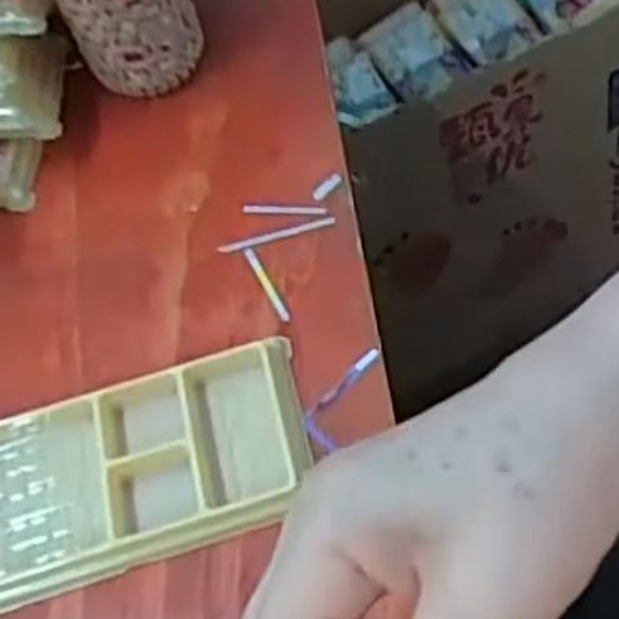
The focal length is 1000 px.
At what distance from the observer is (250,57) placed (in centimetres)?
53.2

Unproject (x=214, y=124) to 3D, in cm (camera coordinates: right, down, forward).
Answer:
(-4.4, -8.9, 50.1)

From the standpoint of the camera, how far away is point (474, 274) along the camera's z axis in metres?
0.782

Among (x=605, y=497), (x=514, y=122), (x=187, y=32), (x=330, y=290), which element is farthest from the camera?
(x=514, y=122)

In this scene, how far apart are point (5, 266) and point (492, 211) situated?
0.367 m

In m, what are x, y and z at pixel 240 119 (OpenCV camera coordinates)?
(-0.032, -0.092, 0.501)

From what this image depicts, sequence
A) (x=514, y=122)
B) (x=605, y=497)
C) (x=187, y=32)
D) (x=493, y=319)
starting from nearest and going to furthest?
(x=605, y=497), (x=187, y=32), (x=514, y=122), (x=493, y=319)

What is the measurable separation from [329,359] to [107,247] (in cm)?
11.9

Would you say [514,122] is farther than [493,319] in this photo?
No

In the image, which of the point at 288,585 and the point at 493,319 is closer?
the point at 288,585

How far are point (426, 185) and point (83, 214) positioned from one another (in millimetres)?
269

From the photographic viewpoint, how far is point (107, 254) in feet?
1.503

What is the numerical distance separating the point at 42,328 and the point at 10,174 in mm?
89

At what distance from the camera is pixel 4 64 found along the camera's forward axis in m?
0.480

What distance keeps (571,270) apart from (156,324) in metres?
0.483

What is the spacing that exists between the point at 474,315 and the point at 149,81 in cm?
40.3

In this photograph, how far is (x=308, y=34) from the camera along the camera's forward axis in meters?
0.529

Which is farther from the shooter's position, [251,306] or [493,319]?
[493,319]

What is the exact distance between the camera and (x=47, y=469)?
0.412 meters

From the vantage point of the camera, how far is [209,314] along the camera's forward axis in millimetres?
431

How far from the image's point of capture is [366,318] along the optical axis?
0.422 m

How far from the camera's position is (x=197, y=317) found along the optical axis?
1.412 feet

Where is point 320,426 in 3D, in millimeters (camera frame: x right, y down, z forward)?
(5, 45, 389)
